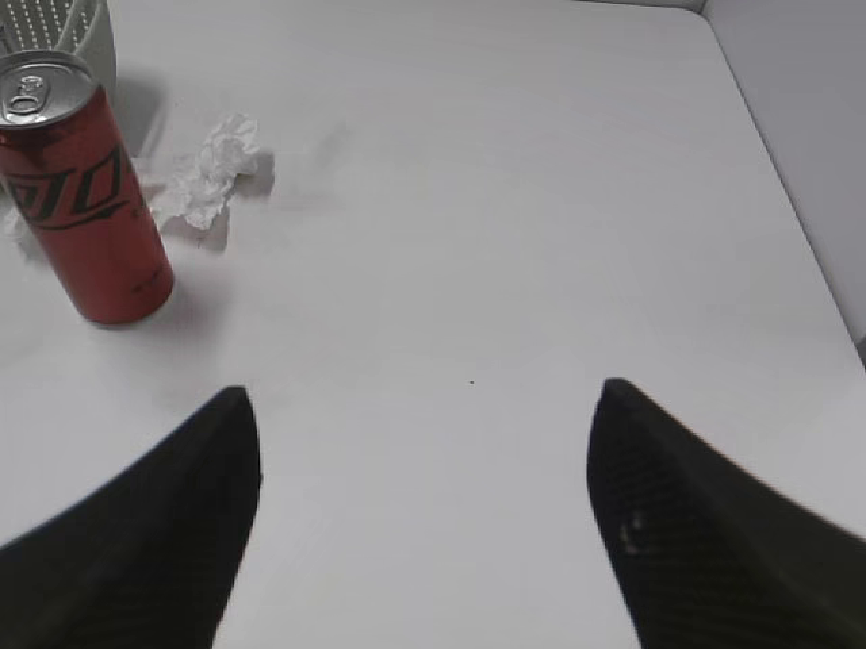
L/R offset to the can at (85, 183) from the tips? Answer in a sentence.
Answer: Laterally, the can at (85, 183) lies away from the gripper tips by 150 mm to the left.
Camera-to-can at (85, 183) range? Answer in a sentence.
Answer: The distance from the camera to the can at (85, 183) is 300 mm.
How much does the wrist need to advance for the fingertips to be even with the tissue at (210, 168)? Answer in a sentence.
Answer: The gripper's remaining advance to be level with the tissue at (210, 168) is 333 mm.
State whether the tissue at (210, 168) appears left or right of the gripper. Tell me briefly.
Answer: The tissue at (210, 168) lies to the gripper's left.
